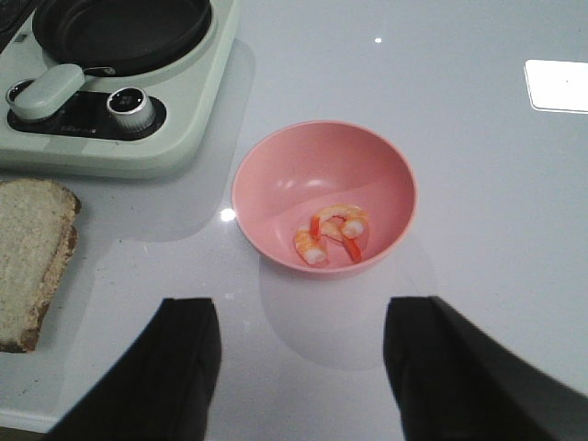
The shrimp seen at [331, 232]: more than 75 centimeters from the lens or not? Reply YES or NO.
NO
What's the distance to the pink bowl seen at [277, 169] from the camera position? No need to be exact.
roughly 36 centimeters
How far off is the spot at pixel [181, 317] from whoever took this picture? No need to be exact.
roughly 10 centimeters
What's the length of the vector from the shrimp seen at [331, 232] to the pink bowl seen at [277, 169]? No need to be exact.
roughly 7 centimeters
